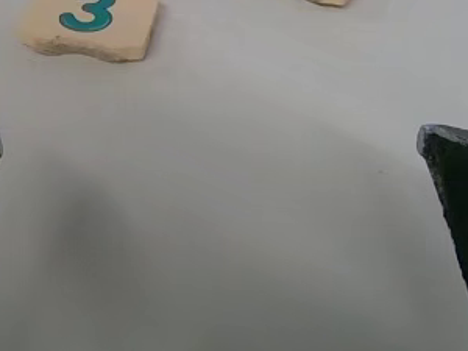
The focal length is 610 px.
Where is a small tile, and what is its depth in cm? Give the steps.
Position in the image: (100, 22)
Edges: (27, 13), (151, 27)
Span in the image = √((151 − 27)² + (27 − 13)²) = 125 px
Physical span ≈ 3.6 cm
Depth = focal length × physical span ÷ span in the image = 610 × 3.6 ÷ 125 = 17.6 cm
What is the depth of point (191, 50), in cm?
16.8
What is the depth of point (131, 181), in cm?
13.4
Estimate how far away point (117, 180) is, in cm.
13.4
